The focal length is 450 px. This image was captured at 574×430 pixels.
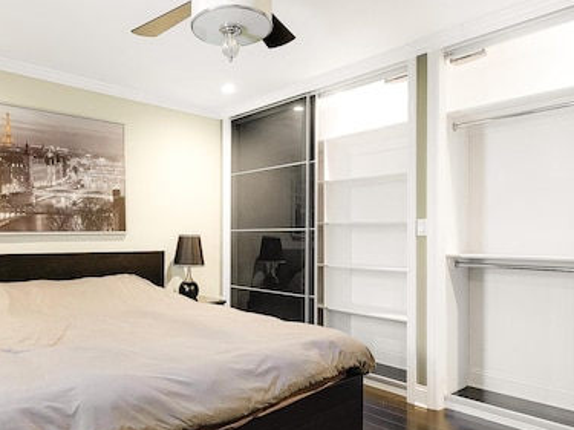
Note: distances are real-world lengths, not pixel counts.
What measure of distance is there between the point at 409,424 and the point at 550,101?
231cm

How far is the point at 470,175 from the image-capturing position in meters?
3.69

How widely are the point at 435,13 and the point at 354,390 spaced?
2.36 m

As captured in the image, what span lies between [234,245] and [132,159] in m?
1.41

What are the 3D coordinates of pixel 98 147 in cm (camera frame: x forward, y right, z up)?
(393, -171, 60)

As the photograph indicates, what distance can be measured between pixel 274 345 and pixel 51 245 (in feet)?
7.85

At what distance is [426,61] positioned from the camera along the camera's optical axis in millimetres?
3480

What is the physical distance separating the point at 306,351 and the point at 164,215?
2661mm

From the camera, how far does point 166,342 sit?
2.30 metres

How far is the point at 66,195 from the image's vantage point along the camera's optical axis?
3685 mm

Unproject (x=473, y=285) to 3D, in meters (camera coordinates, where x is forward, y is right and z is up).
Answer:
(3.66, 1.40, -0.55)

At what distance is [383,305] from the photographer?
4014 mm

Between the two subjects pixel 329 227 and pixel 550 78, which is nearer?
pixel 550 78

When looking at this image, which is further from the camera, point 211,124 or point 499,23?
point 211,124

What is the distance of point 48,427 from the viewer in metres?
1.34

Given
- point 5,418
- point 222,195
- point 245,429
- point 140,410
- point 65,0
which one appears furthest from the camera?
point 222,195

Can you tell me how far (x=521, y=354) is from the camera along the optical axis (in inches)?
135

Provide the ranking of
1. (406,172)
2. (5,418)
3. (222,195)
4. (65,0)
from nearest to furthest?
1. (5,418)
2. (65,0)
3. (406,172)
4. (222,195)

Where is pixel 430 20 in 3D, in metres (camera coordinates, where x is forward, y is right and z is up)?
(3.15, 0.91, 1.25)

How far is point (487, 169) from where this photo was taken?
11.9ft

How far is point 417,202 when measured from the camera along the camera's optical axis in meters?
3.48

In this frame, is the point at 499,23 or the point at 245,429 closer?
the point at 245,429

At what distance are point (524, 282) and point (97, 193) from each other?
136 inches
